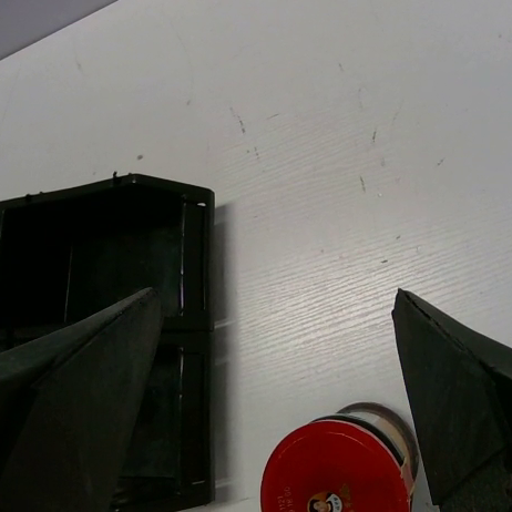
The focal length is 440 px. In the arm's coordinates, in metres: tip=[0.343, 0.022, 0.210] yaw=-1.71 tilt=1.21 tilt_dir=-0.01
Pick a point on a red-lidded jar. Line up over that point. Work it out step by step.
Red-lidded jar: at (350, 461)
Spot straight below the gripper: (365, 348)
Error right in the image ≈ 0.012 m (measured in the arm's xy plane; from this camera angle, the point appears left of the landing spot)
Error up in the image ≈ -0.060 m
Image right, in the arm's axes = (cos(yaw), sin(yaw)) = (cos(-1.71), sin(-1.71)) = (-0.139, -0.990)
Image up, in the arm's axes = (-sin(yaw), cos(yaw)) = (0.990, -0.139)
Move = error right · image right + error up · image up = 0.012 · (-0.139, -0.990) + (-0.060) · (0.990, -0.139) = (-0.061, -0.004) m
Goal = tip + move = (0.343, 0.022) + (-0.061, -0.004) = (0.282, 0.018) m
Length of the move = √((-0.061)² + (-0.004)²) = 0.061 m
Lined up before moving (within 0.02 m)? 0.061 ≥ 0.02, so no
